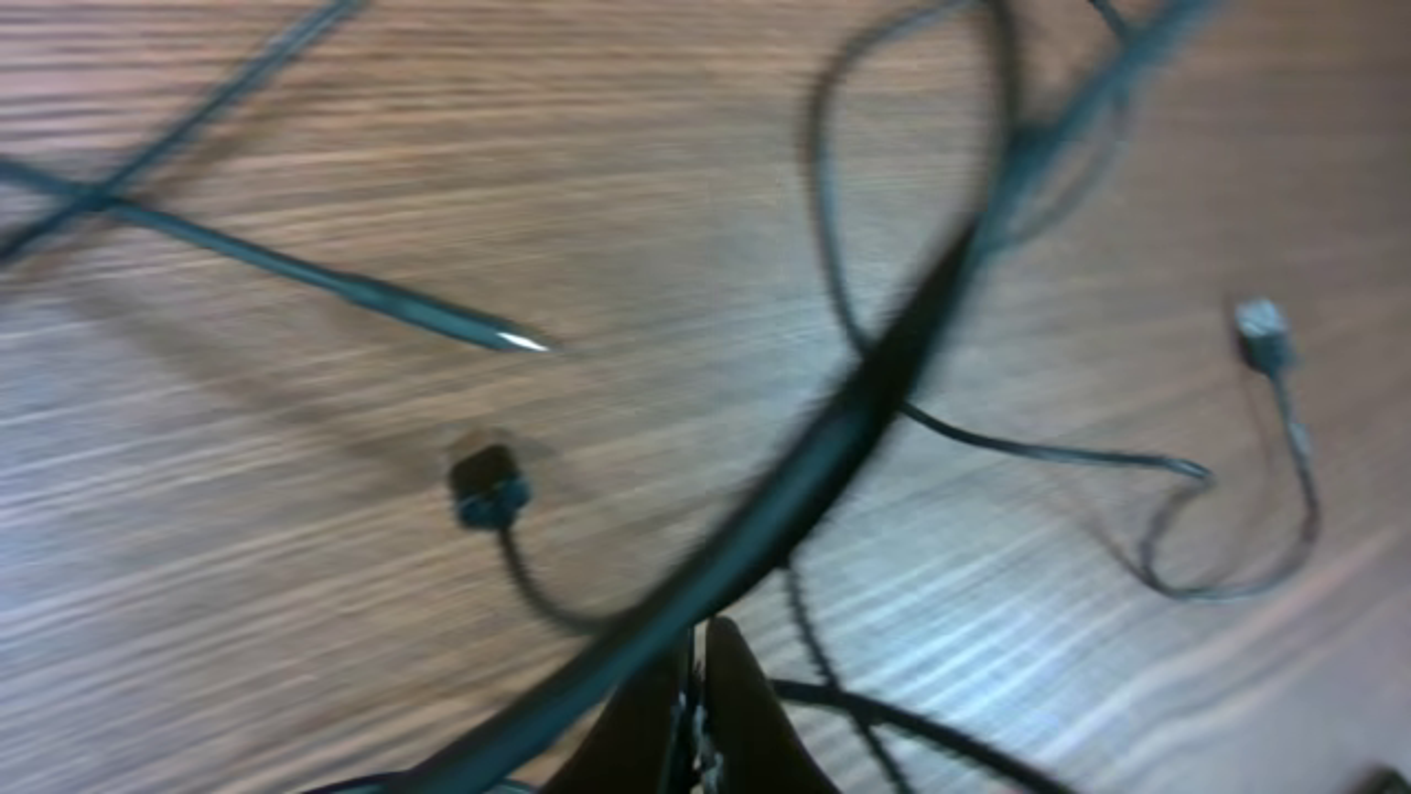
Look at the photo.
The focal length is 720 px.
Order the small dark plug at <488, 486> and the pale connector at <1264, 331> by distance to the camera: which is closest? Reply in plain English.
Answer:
Of the small dark plug at <488, 486> and the pale connector at <1264, 331>, the one in front from the camera's view is the small dark plug.
